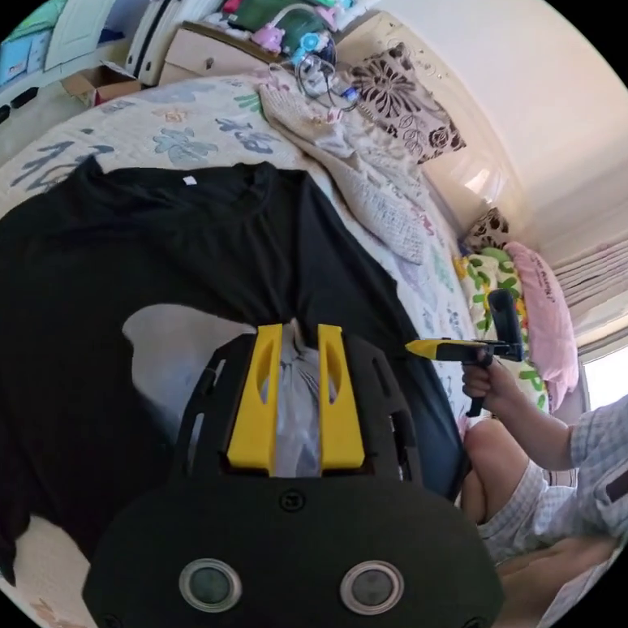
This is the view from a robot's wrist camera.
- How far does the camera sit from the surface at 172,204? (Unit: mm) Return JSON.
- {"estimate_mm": 155}
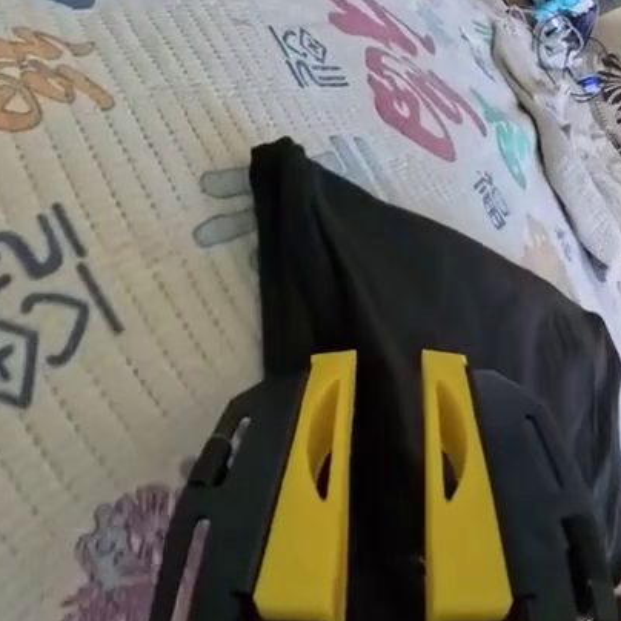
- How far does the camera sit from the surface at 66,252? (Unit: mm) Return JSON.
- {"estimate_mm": 135}
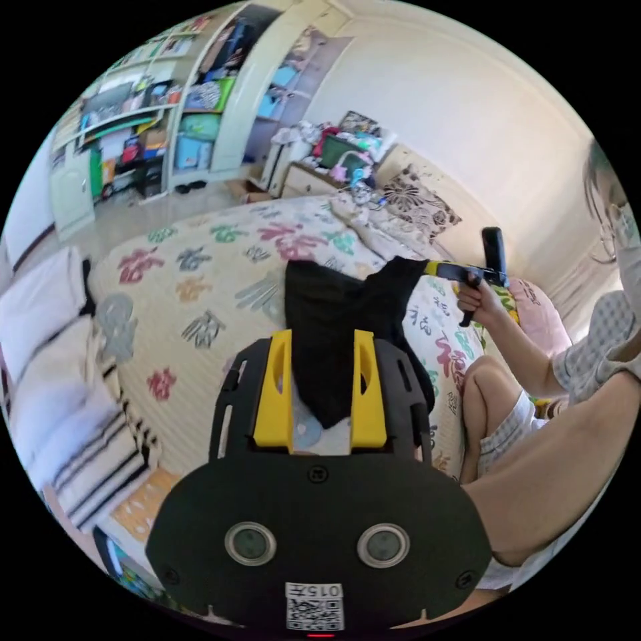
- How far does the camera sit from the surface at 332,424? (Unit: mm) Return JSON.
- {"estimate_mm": 265}
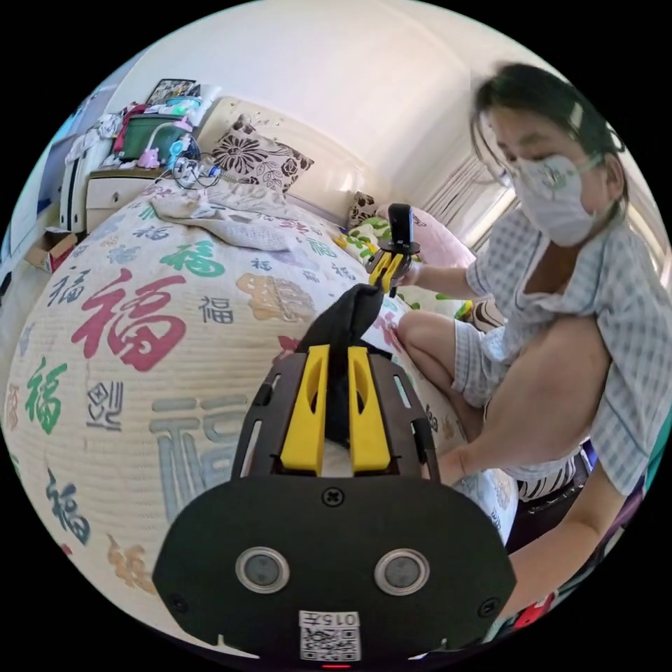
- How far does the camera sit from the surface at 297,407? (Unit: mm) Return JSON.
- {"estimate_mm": 80}
